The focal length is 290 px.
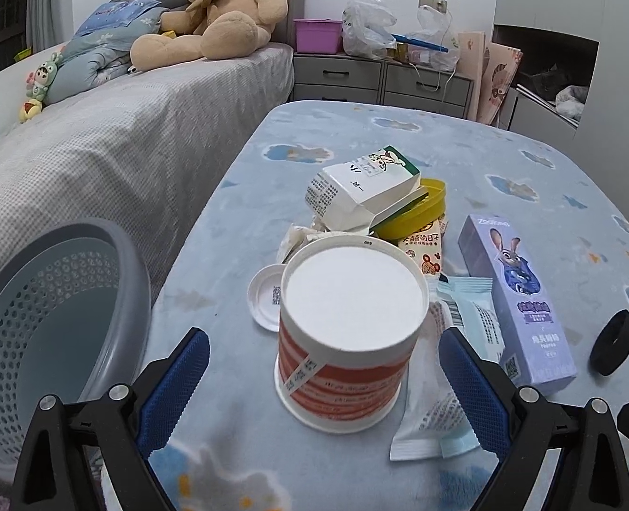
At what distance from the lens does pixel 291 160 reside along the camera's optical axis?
1.093 feet

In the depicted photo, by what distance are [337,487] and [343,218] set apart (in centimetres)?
15.6

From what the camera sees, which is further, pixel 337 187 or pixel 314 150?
pixel 314 150

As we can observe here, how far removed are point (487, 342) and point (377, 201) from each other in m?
0.110

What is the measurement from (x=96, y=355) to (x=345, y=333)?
0.419 meters

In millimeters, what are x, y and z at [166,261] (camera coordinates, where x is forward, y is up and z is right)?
(556, -12, -312)

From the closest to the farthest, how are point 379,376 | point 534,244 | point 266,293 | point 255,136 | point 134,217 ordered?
point 379,376 < point 266,293 < point 534,244 < point 255,136 < point 134,217

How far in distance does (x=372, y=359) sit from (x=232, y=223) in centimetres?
19.5

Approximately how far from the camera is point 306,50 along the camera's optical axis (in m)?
1.196

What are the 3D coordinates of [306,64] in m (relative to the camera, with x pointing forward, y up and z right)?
(1.232, 0.958, -0.050)

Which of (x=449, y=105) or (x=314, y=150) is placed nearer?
(x=314, y=150)

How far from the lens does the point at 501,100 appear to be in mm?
1133

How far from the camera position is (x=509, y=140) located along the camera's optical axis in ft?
1.538

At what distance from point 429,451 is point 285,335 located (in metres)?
0.095

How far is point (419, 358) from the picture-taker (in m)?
0.150

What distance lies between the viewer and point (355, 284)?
0.102 m

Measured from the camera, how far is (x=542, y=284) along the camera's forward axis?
0.161 metres

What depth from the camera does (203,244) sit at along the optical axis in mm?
228

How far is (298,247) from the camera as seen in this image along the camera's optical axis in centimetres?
18.4

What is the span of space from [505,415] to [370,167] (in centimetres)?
18.0

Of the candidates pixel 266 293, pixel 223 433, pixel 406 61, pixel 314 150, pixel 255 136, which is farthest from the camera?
pixel 406 61

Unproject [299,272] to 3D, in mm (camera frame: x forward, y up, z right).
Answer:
(107, -6, -5)

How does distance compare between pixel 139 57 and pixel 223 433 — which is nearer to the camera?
pixel 223 433
